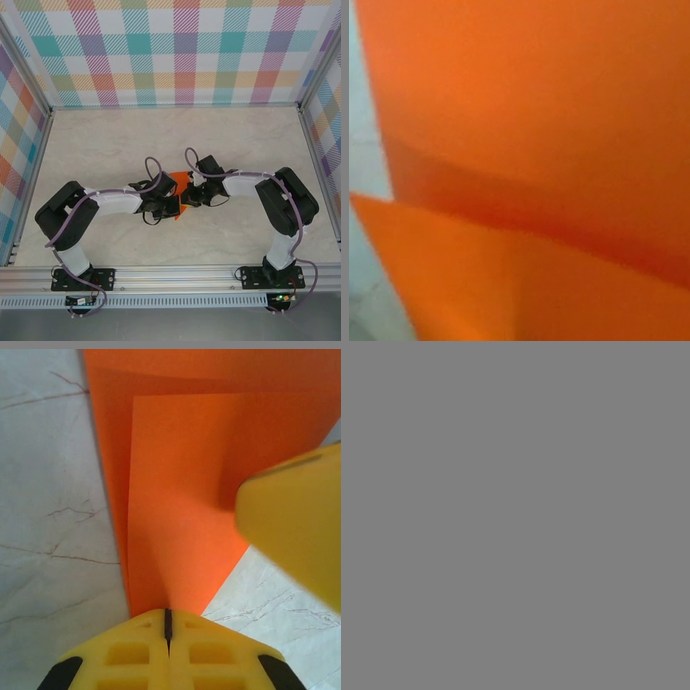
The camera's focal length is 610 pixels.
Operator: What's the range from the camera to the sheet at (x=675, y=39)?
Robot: 6.9 cm.
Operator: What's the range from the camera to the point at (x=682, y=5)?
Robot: 6.7 cm.
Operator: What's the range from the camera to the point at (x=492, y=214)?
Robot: 9.9 cm.
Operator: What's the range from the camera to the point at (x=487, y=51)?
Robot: 8.8 cm.
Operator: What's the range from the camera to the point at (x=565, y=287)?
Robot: 9.2 cm.
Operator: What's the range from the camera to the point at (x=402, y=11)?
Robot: 9.7 cm.
